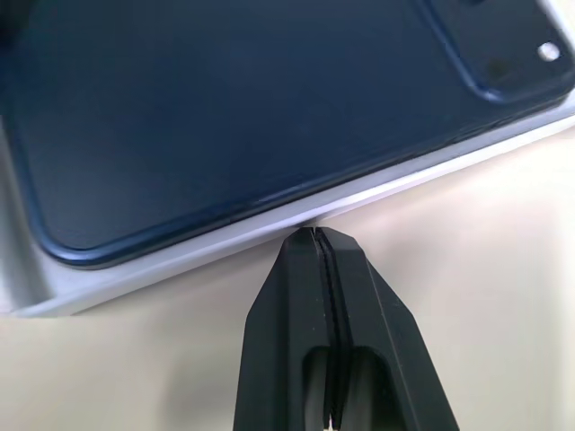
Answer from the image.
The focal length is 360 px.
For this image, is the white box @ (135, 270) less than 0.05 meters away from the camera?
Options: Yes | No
No
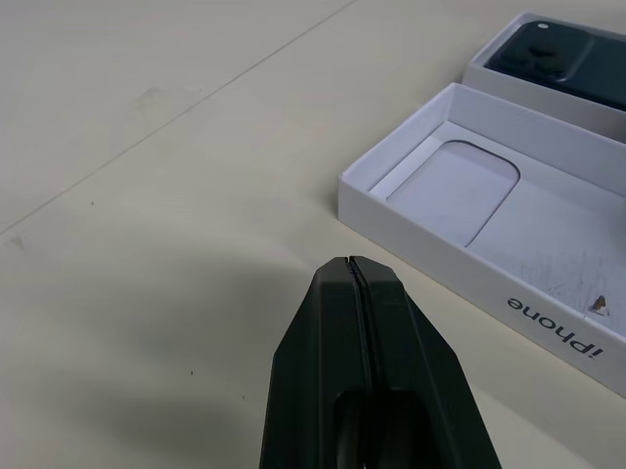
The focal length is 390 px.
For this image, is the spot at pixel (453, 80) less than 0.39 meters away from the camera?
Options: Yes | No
Yes
